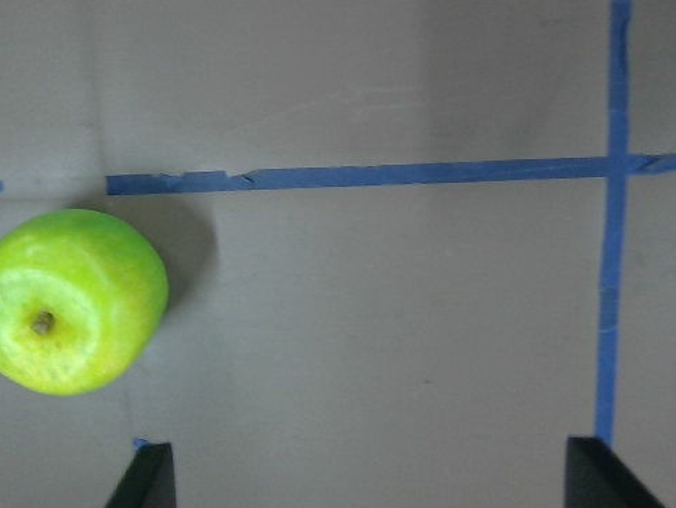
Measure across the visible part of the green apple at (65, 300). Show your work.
Actual span ≈ 8.1 cm
Endpoints: (6, 375), (126, 225)
Apparent span = √((126 - 6)² + (375 - 225)²) = 192 px
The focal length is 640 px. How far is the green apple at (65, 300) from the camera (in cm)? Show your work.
Depth = focal length · actual span / apparent span = 640 · 8.1 / 192 = 27.0 cm
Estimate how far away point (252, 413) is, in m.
0.339
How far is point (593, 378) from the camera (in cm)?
33.4
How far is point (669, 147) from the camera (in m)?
0.308
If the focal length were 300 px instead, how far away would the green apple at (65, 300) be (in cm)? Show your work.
Depth = focal length · actual span / apparent span = 300 · 8.1 / 192 = 12.7 cm
